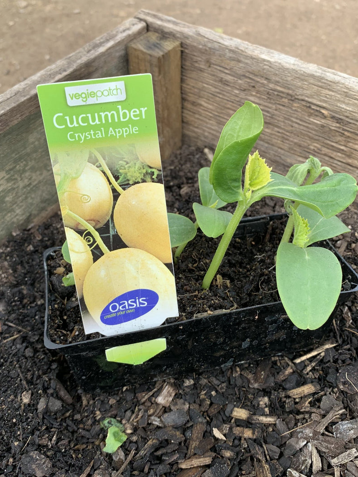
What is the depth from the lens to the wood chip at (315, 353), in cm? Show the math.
Opposite edges: (294, 363), (335, 343)
Real size across the view ≈ 2.6 cm
Apparent size = √((335 - 294)² + (363 - 343)²) = 46 px
Focal length ≈ 500 px
Depth = focal length · real size / apparent size = 500 · 2.6 / 46 = 28.3 cm
